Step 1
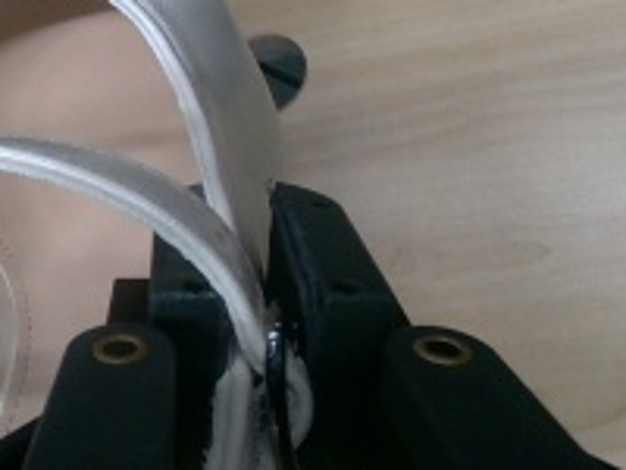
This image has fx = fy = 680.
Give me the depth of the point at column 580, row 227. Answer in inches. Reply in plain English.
I'd say 11.9 in.
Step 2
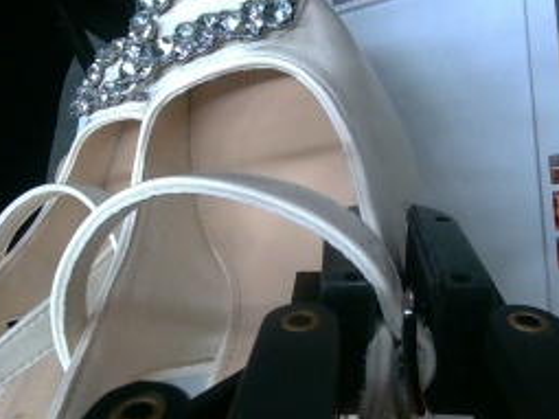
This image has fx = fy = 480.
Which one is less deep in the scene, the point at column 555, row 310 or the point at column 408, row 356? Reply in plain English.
Closer: the point at column 408, row 356
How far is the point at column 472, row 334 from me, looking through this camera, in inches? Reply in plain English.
I'd estimate 2.8 in.
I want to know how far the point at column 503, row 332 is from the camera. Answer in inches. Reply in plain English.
Roughly 2.6 in from the viewpoint.
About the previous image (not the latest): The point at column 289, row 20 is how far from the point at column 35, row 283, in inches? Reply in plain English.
The distance is about 9.5 in.
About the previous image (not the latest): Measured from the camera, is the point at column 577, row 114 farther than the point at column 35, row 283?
Yes
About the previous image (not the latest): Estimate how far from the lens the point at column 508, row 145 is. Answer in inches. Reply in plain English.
Around 12.5 in.
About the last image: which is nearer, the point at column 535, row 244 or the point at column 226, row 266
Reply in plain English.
The point at column 535, row 244, by the look of it.
